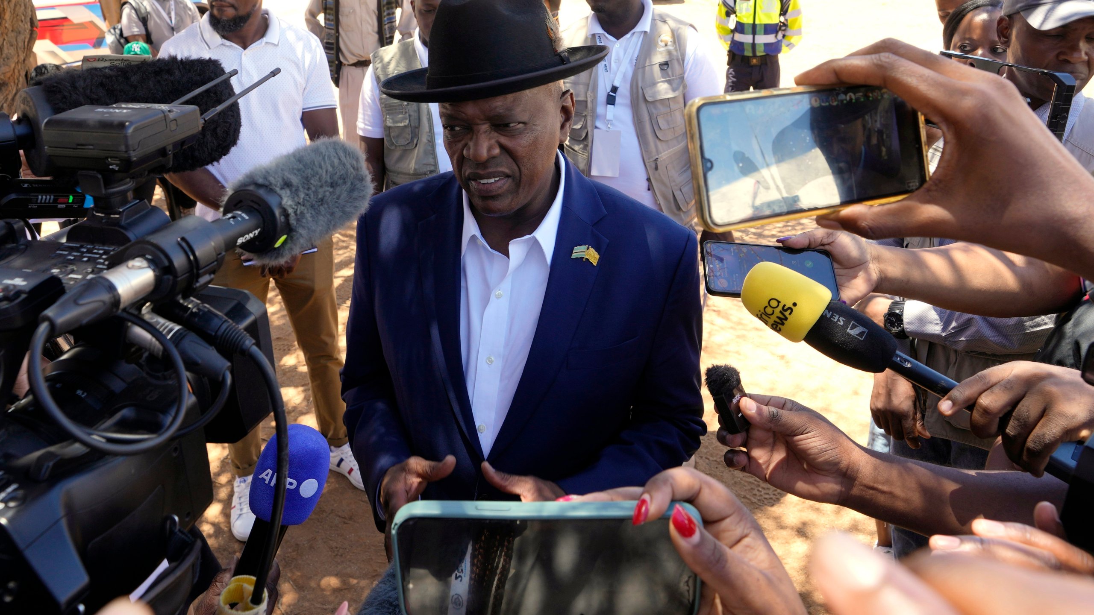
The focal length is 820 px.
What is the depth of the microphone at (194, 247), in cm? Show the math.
Edge pixels: (39, 322), (361, 161)
True size across the view ≈ 20.0 cm
Apparent size = sqrt((361 - 39)^2 + (322 - 161)^2) = 360 px
Distance = focal length * true size / apparent size = 820 * 20.0 / 360 = 45.6 cm
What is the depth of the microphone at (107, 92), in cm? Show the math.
Edge pixels: (26, 150), (234, 145)
True size across the view ≈ 15.0 cm
Apparent size = sqrt((234 - 26)^2 + (150 - 145)^2) = 208 px
Distance = focal length * true size / apparent size = 820 * 15.0 / 208 = 59.1 cm
